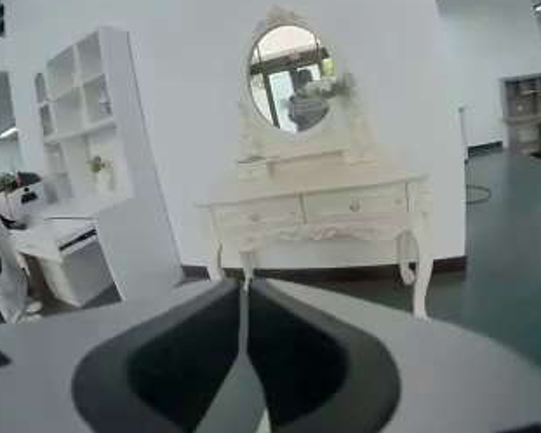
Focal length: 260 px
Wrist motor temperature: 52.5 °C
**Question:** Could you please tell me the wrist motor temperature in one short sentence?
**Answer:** The wrist motor temperature is 52.5 °C.

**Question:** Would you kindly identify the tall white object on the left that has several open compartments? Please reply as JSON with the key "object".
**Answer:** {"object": "shelving unit"}

**Question:** Find the distance between the dressing table located at (317, 211) and the camera. In feet, please. Digits only.
**Answer:** 3.5

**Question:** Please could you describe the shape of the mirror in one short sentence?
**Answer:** The mirror is oval.

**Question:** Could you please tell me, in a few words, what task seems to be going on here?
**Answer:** Approaching a piece of furniture

